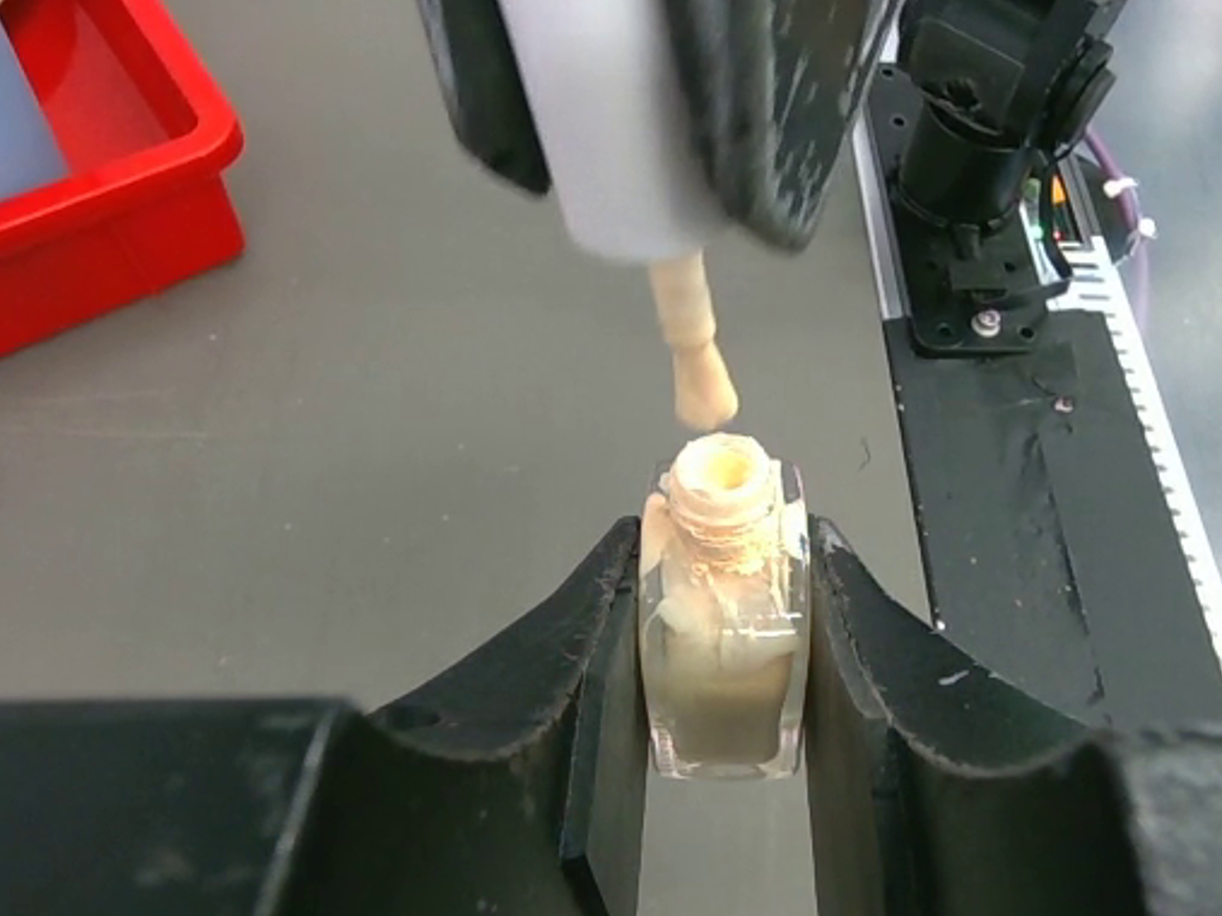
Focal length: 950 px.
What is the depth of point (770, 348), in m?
0.44
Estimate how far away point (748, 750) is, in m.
0.12
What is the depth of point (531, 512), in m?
0.38
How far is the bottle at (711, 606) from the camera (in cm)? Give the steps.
Actual size ~ 2.0 cm
Endpoints: (642, 606), (808, 606)
Size in pixels = 808 - 642 = 166 px
Distance from the camera = focal length * actual size / size in pixels = 950 * 2.0 / 166 = 11.4 cm
